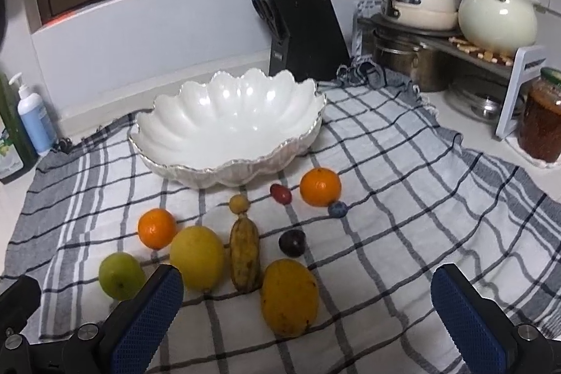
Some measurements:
> If the knife block at [302, 26] and the jar traded places in a tray, with the knife block at [302, 26] moving to where the jar is, which way in the image would the knife block at [302, 26] move, left or right?
Right
> In a depth visualization where nearer surfaces are drawn brighter, which would appear brighter, the mango or the knife block at [302, 26]?
The mango
> If a cursor that belongs on the yellow lemon sat on the jar instead, which way would it be off, left or right?
Right
> For a viewer looking at a mirror reflection of this photo, which item sits on the left-hand side, the green apple or the mango?
The mango
> To drag a selection box from the center of the jar to the center of the yellow lemon in top-origin pixel coordinates, would the y displacement be positive or negative?
Positive
> Using a depth slice that isolates whichever of the mango and the jar is nearer, would the slice contain the jar?
No
